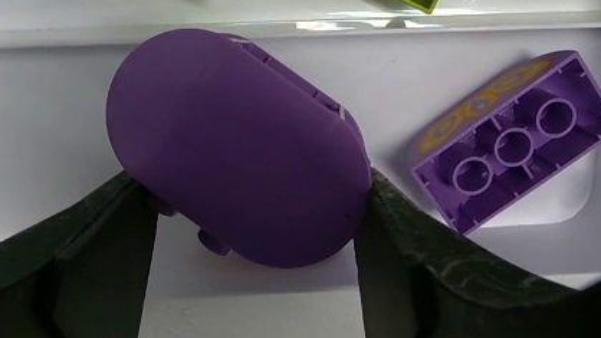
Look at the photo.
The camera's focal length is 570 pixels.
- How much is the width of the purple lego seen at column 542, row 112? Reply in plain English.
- The breadth of the purple lego seen at column 542, row 112 is about 3.6 centimeters.
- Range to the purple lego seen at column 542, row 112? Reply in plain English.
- The distance from the camera to the purple lego seen at column 542, row 112 is 18.2 centimeters.
